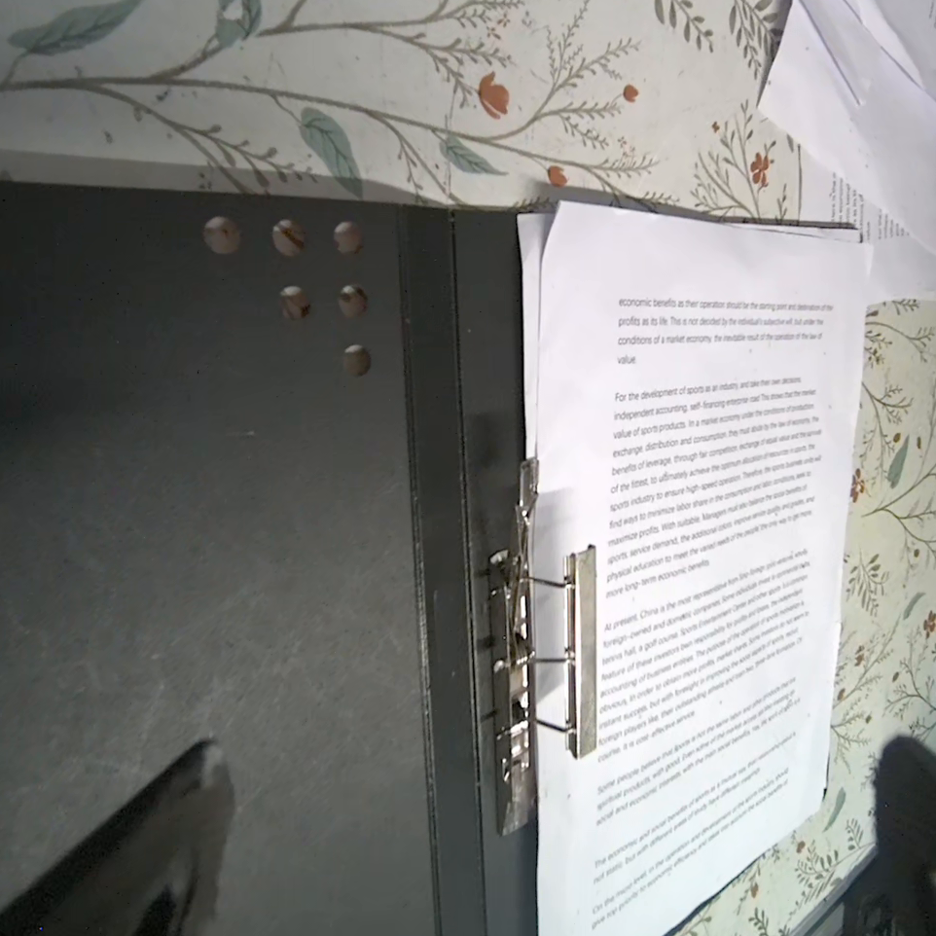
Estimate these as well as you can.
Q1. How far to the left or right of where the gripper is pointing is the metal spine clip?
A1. left by 1.1cm

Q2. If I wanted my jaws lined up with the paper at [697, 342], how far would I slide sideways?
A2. right by 6.1cm

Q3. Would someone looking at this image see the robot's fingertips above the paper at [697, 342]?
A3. no

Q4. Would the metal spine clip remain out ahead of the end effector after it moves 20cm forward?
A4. no

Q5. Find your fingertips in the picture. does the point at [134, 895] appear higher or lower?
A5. lower

